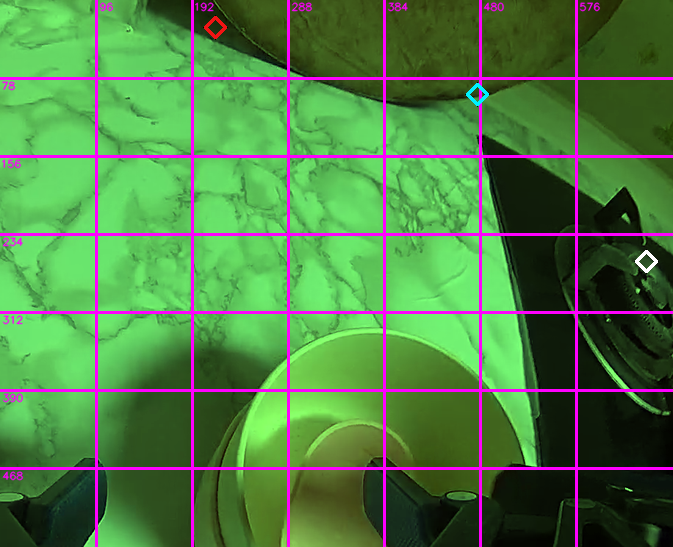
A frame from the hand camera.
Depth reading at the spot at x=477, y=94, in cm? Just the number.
49.0
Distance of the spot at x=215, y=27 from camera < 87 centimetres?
yes
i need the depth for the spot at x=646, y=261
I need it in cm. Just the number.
48.1
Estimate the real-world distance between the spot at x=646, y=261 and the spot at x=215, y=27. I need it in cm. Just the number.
46.2
